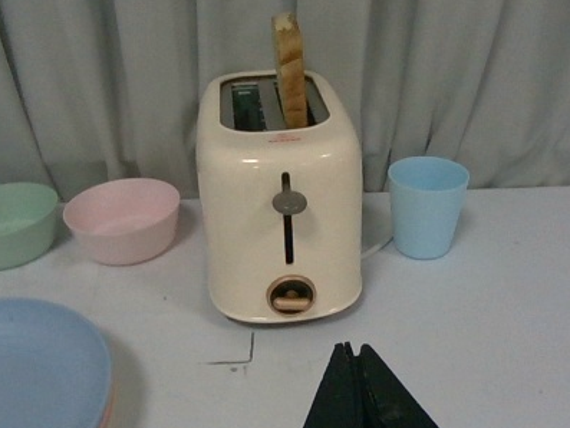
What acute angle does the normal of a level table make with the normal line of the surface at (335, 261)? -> 86°
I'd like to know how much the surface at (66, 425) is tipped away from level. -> 29°
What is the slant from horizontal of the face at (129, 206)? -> 57°
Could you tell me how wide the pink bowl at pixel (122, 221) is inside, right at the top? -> 111 millimeters
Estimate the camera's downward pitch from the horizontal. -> 30°
